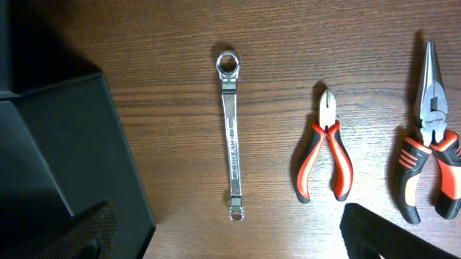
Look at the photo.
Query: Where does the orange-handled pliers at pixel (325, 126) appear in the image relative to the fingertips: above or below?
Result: above
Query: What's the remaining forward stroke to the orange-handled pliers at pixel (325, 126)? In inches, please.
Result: 4.1 in
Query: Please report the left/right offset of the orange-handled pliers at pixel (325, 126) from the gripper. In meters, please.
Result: 0.080 m right
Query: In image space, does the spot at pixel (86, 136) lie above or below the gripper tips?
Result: above
